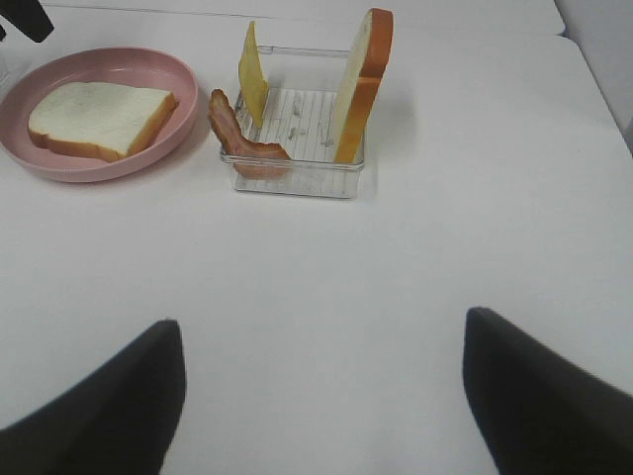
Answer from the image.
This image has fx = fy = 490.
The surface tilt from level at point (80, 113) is 3 deg.
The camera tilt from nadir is 38 deg.
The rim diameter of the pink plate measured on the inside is 7.8 in.
